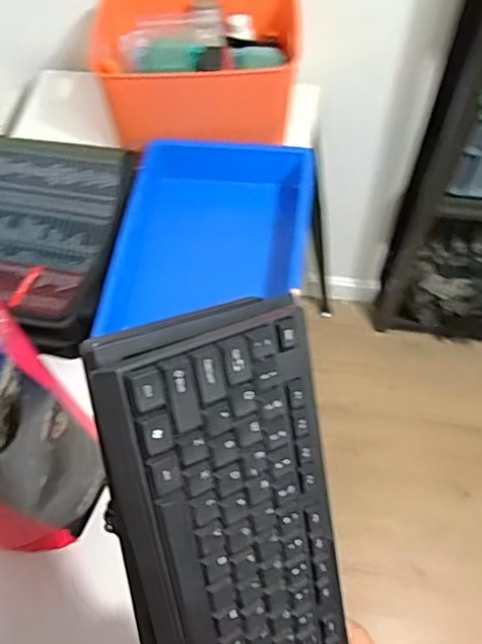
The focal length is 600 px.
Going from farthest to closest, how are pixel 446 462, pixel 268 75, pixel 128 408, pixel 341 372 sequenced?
pixel 341 372
pixel 446 462
pixel 268 75
pixel 128 408

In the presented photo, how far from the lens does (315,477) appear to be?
0.372 m

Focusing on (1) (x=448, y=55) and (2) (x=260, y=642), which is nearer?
(2) (x=260, y=642)

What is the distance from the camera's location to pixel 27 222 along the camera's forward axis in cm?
103.7

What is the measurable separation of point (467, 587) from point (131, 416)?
1.446 metres

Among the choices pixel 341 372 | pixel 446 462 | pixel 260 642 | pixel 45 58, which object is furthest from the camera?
pixel 341 372

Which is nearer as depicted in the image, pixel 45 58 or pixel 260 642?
pixel 260 642

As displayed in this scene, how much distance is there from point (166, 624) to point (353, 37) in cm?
120.0

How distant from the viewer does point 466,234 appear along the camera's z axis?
1608 millimetres

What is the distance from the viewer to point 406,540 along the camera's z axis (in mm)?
1475

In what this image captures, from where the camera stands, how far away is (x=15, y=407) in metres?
0.549

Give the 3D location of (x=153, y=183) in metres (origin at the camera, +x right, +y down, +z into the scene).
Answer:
(-0.157, -0.242, 1.095)

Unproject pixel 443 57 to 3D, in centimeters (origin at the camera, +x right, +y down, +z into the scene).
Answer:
(38.0, -49.2, 122.1)

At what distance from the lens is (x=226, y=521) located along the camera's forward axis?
0.333 metres

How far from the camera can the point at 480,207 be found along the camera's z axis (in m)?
1.359

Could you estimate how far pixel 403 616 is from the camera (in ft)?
4.584

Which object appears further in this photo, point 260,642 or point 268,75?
point 268,75

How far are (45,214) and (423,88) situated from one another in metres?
0.782

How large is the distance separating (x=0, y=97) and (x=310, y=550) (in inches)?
50.24

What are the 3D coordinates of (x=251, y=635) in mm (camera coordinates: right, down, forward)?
(7, 194, 352)

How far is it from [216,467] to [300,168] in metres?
0.772

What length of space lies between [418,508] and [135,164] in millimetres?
1078

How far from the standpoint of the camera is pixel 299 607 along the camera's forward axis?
1.227 ft
